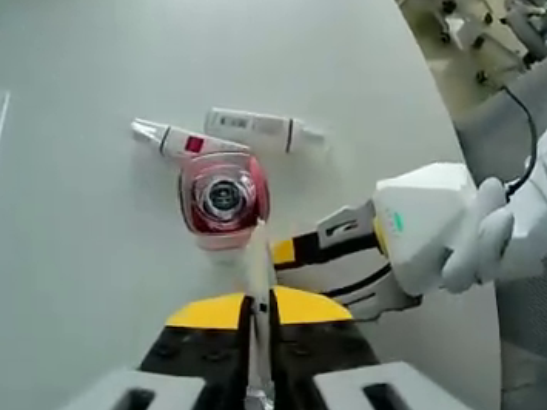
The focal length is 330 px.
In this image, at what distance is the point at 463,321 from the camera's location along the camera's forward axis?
11.76 inches

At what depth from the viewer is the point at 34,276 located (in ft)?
0.851

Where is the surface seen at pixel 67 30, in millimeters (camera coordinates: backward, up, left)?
(-338, 231, 292)

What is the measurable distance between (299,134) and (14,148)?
32.8 cm

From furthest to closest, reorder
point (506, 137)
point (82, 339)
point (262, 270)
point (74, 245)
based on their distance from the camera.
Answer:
point (506, 137)
point (74, 245)
point (82, 339)
point (262, 270)

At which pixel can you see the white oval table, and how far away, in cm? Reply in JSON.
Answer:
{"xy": [99, 50], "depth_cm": 33.5}

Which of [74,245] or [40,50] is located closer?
[74,245]

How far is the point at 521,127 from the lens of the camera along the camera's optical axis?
0.286 metres

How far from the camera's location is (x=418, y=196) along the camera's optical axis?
15.9 centimetres

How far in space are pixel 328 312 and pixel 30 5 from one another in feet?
1.956

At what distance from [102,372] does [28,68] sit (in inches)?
15.07

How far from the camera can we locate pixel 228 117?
0.297 metres

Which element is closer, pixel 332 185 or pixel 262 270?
pixel 262 270

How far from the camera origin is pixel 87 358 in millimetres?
249

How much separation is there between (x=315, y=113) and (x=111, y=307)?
0.288m

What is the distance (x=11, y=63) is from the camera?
0.315 meters

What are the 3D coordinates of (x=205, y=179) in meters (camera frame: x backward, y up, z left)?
(-0.141, 0.011, 0.030)

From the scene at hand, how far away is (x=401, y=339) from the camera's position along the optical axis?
28.9cm
